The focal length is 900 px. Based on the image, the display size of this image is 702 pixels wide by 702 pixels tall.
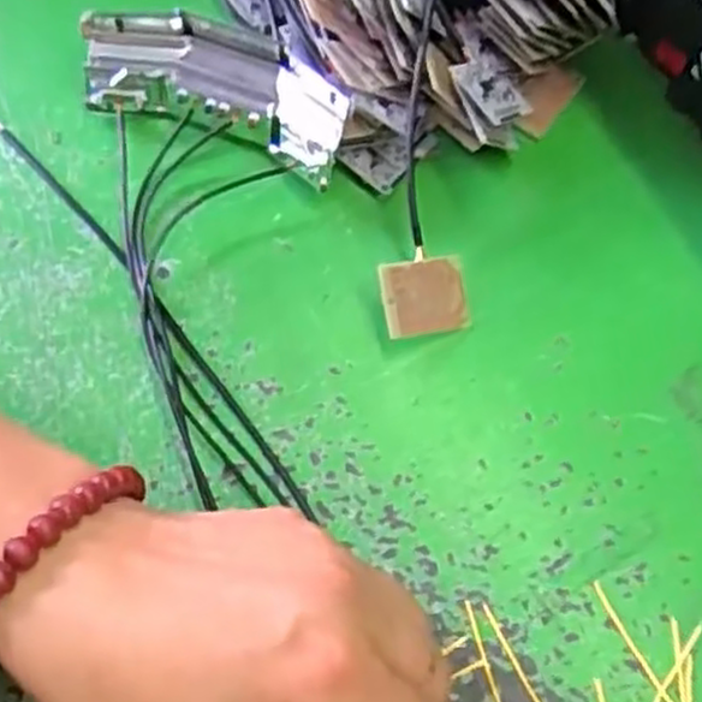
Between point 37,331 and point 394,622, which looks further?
point 37,331

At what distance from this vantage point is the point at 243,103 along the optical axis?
33.3cm

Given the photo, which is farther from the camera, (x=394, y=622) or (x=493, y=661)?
(x=493, y=661)

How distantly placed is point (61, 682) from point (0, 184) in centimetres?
19.9

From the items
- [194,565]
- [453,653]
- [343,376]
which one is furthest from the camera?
[343,376]

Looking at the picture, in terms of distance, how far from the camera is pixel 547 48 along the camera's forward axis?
1.079ft

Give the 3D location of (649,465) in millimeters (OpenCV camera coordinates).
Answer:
(100, 39, 304)

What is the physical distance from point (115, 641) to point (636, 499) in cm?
17.9

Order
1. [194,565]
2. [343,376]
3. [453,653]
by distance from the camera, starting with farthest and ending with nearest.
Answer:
[343,376]
[453,653]
[194,565]

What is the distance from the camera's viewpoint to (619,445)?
30.5 centimetres

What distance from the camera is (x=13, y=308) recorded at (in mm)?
316

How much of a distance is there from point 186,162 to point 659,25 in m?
0.17

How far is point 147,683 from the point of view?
0.20 metres

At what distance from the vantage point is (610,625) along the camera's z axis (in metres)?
0.28

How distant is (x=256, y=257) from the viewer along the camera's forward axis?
1.070 ft

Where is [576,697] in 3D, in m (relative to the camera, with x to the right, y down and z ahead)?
(0.071, 0.108, 0.275)

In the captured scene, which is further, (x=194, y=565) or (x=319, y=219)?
(x=319, y=219)

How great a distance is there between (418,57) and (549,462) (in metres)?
0.14

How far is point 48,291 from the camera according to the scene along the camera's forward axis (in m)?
0.32

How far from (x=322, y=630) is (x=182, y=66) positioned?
0.704 ft

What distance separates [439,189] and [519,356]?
0.07m

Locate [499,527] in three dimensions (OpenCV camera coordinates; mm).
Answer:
(49, 58, 294)

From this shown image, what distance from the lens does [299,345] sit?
314 mm
